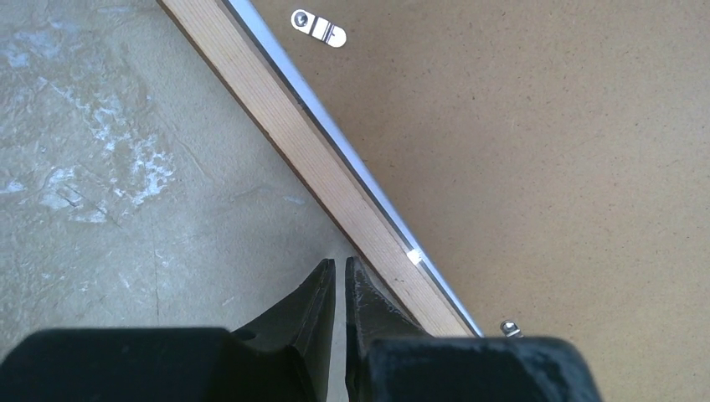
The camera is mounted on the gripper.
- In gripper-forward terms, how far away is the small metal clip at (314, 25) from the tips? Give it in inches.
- roughly 3 inches
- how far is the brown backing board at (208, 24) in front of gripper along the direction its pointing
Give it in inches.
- roughly 2 inches
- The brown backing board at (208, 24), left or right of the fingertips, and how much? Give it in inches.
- 2 inches left
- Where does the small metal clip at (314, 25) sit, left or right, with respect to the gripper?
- left
